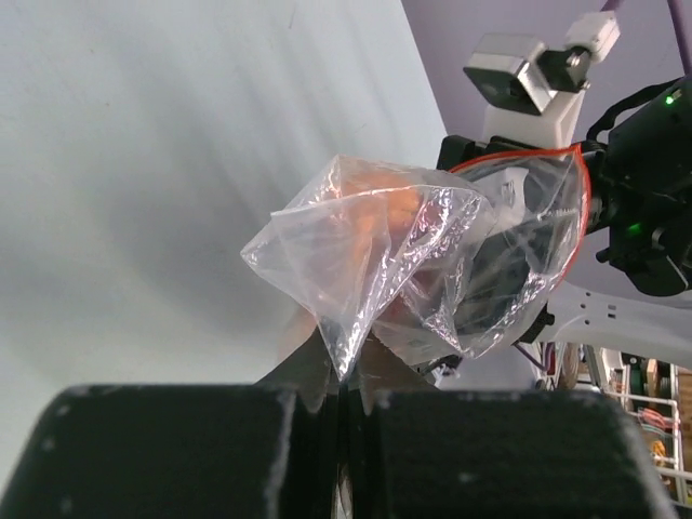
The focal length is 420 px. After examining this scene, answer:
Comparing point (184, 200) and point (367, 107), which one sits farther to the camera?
point (367, 107)

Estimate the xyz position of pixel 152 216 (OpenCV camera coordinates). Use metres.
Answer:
(-0.134, -0.027, 0.290)

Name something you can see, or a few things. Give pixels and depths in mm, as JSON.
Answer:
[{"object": "bag", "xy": [346, 362], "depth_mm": 92}]

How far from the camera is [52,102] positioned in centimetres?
24.9

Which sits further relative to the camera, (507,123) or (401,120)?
(401,120)

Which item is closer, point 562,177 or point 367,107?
point 562,177

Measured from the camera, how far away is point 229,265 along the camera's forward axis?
1.104 feet

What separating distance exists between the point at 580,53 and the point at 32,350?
32.8 centimetres

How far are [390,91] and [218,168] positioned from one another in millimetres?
303

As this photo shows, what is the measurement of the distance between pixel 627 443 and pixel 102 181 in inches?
11.87

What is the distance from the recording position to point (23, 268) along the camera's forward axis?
231mm

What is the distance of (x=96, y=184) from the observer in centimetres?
26.4

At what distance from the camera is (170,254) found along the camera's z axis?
0.298 metres

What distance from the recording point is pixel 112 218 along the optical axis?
0.886 feet

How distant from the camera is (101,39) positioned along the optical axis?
274 millimetres

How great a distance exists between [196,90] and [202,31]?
50 millimetres

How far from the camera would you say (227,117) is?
1.137ft

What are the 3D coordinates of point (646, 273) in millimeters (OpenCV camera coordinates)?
(209, 13, 294)
